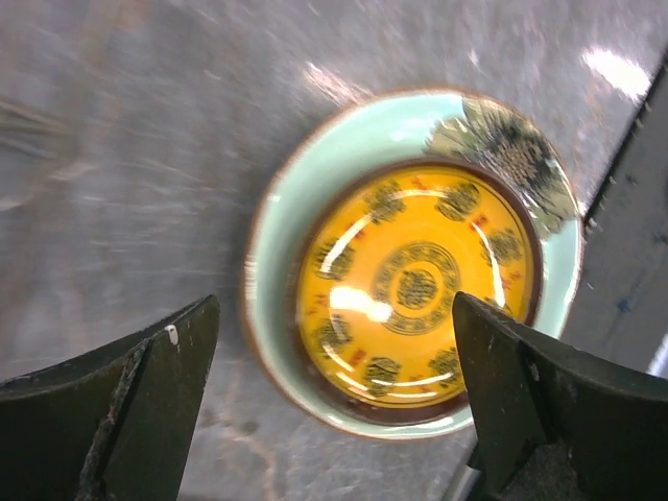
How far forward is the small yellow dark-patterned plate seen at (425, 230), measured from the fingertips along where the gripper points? 72 millimeters
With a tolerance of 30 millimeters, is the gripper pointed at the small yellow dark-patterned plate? No
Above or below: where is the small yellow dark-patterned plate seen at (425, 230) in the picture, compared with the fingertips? Above
